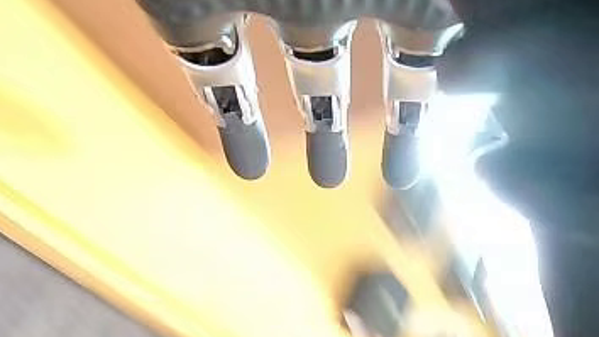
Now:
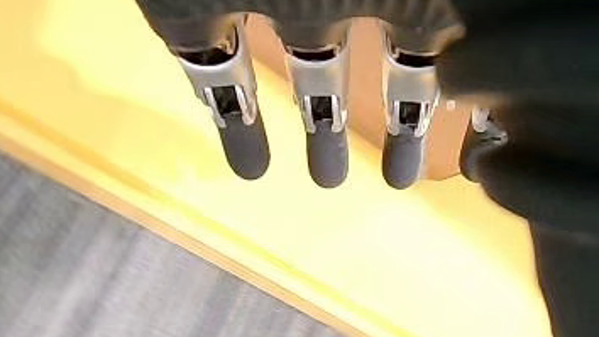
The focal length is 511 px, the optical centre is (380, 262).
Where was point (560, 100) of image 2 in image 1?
on the gripper
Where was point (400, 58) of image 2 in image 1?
on the gripper
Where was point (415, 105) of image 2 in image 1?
on the gripper
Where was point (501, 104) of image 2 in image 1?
on the gripper
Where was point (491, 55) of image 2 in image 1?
on the gripper
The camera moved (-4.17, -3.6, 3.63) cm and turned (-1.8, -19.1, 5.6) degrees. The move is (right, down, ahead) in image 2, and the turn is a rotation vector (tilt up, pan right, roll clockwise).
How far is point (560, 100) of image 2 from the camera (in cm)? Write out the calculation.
In image 1: it moves with the camera, so can't triangulate
Depth by eye ≈ 5.2 cm
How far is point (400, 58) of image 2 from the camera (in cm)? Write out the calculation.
In image 1: it moves with the camera, so can't triangulate
Depth by eye ≈ 13.8 cm
